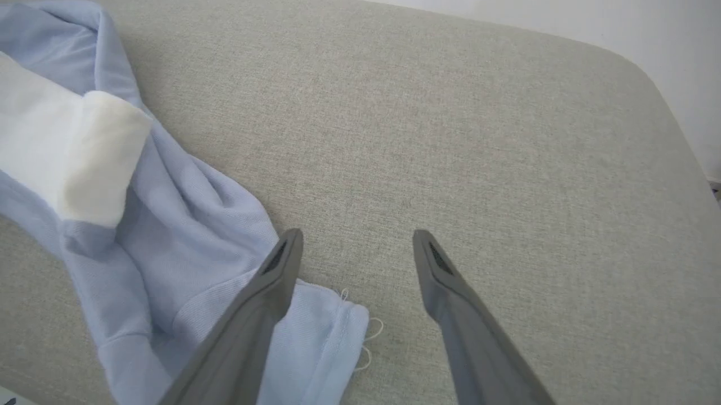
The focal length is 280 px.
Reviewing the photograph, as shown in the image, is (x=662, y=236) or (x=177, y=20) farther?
(x=177, y=20)

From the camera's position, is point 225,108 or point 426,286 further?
point 225,108

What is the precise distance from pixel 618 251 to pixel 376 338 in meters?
0.181

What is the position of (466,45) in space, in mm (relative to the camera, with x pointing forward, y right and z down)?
(298, 114, -195)

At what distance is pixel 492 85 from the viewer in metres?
0.262

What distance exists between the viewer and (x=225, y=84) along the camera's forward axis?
239mm

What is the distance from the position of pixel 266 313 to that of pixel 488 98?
0.872 ft

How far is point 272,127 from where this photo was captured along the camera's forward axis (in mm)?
218

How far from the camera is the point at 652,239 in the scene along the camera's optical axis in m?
0.196

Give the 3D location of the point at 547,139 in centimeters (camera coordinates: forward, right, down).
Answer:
(23.2, 15.8, -7.1)

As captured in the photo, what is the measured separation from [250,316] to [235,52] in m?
0.285

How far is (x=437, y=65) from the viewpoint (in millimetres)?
271

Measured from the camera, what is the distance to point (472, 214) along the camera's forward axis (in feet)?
0.636

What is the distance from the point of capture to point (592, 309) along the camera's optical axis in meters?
0.170

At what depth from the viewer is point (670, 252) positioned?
193 millimetres

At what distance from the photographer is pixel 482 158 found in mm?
216

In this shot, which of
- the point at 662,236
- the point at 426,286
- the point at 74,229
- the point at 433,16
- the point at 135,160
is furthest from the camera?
the point at 433,16

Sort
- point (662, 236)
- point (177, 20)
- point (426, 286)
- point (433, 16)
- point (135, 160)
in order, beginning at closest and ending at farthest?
1. point (426, 286)
2. point (135, 160)
3. point (662, 236)
4. point (177, 20)
5. point (433, 16)

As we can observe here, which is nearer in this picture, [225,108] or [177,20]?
[225,108]

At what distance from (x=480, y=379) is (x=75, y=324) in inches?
9.29

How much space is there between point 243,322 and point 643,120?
1.297ft

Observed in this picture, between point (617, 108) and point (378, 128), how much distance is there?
0.825 feet

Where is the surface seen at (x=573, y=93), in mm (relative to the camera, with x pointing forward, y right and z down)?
(271, 212, -131)
